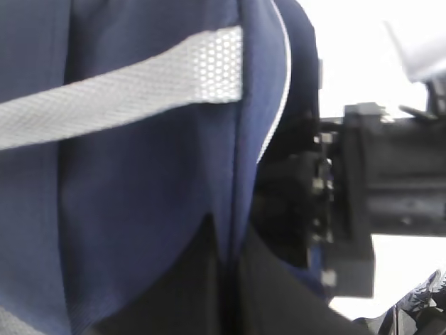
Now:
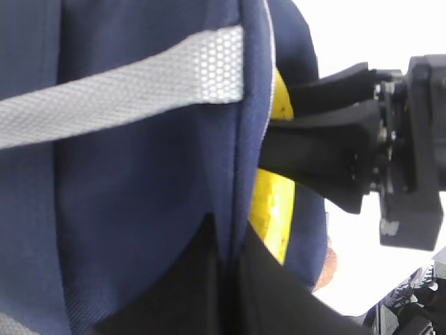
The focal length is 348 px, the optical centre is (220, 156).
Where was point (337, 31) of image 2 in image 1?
[348, 32]
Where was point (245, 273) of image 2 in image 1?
on the gripper
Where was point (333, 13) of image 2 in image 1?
[343, 15]
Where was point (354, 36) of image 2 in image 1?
[366, 37]
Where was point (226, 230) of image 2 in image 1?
on the gripper
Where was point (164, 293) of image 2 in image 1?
on the gripper
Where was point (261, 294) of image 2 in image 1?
on the gripper
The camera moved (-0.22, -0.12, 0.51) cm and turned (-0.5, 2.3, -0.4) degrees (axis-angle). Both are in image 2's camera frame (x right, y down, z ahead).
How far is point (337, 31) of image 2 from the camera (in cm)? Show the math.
Match in image 1: (348, 32)
Lens distortion: small
Without the rotation = (348, 32) rotated by (0.5, -2.3, 0.4) degrees = (334, 31)
Parallax in x = 334 − 337 = -3 px, too small to triangulate
Depth by eye ≈ 40.2 cm
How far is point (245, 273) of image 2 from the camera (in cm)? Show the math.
Match in image 1: it moves with the camera, so can't triangulate
Depth by eye ≈ 8.1 cm
